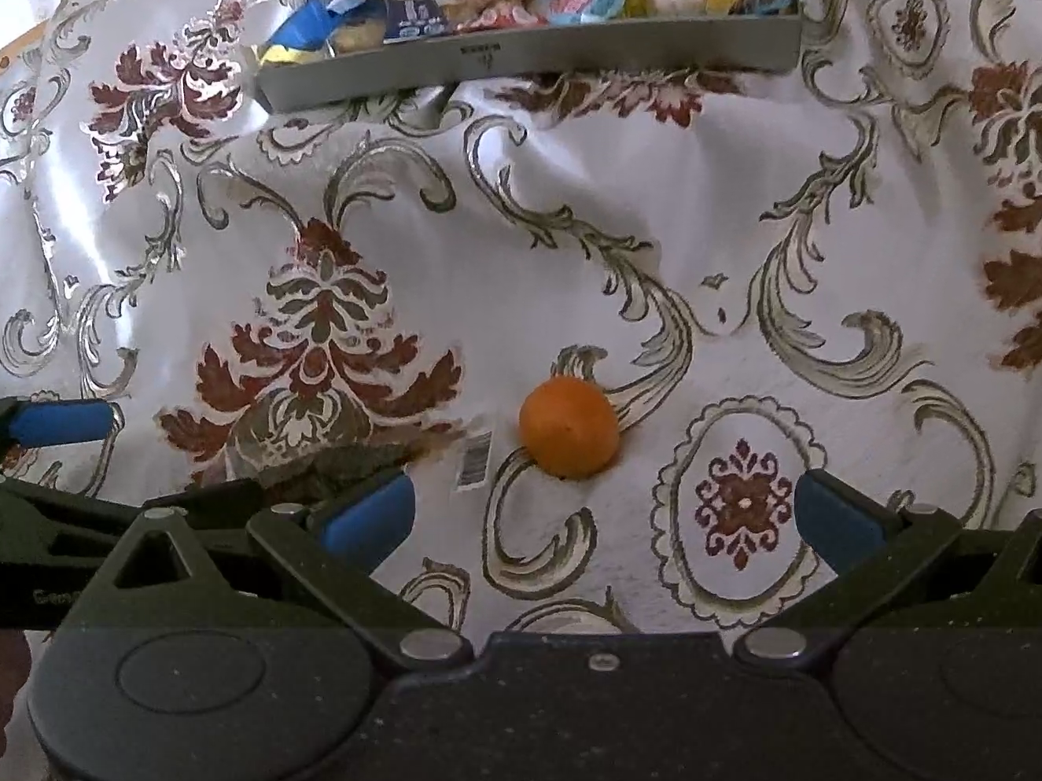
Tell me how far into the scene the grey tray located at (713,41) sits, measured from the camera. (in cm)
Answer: 29.4
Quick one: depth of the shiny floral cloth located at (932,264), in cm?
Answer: 24.1
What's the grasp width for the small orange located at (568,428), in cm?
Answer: 3.5
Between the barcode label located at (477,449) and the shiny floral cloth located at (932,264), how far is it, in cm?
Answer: 21.5
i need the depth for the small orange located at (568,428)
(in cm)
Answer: 20.7
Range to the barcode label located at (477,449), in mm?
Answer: 219
